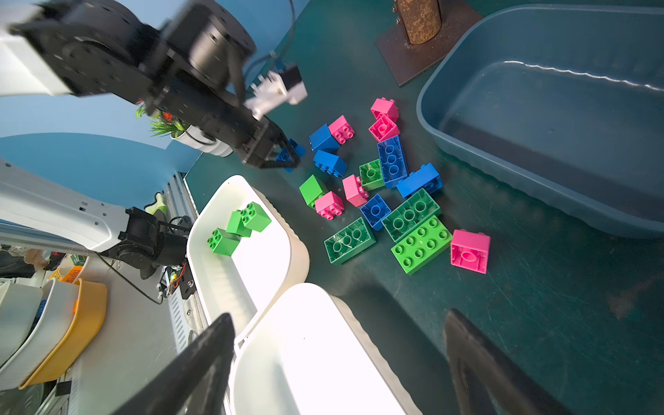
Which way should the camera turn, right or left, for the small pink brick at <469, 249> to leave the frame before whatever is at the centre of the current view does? left
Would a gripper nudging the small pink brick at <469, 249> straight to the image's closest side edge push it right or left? right
